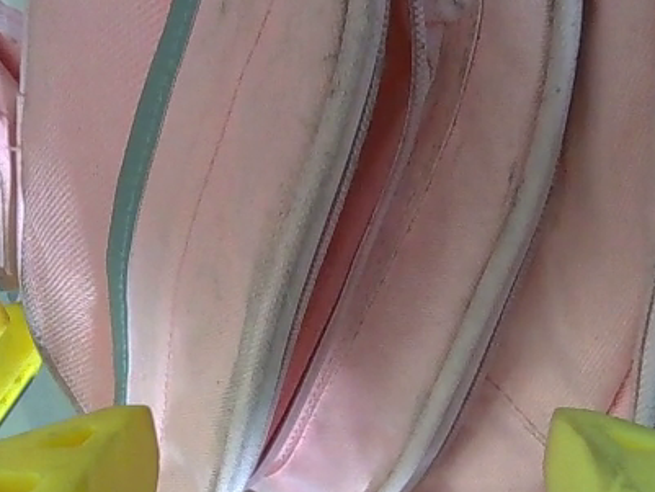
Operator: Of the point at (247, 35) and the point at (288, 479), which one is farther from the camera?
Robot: The point at (288, 479).
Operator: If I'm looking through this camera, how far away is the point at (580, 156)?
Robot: 13.1 centimetres.
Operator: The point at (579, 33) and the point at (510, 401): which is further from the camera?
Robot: The point at (510, 401).
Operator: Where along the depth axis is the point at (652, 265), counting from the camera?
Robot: 12.4 centimetres.
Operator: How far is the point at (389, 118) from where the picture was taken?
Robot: 12.8 centimetres.
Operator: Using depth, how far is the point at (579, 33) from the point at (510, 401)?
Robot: 8.8 centimetres.
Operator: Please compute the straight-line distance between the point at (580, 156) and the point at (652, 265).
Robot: 2.6 centimetres.
